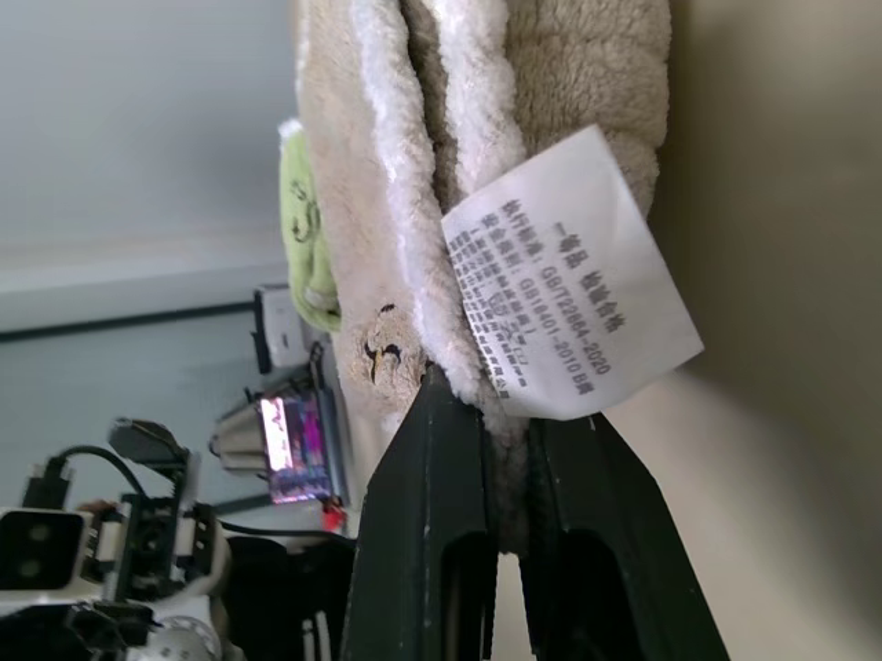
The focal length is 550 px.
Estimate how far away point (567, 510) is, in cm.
6.0
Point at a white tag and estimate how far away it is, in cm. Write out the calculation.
Position in the image: (576, 313)
Edge pixels: (507, 174), (616, 403)
Apparent size = sqrt((616 - 507)^2 + (403 - 174)^2) = 254 px
Actual size ≈ 3.0 cm
Distance = focal length * actual size / apparent size = 550 * 3.0 / 254 = 6.5 cm
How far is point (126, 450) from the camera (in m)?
0.27
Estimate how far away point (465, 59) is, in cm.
6.8
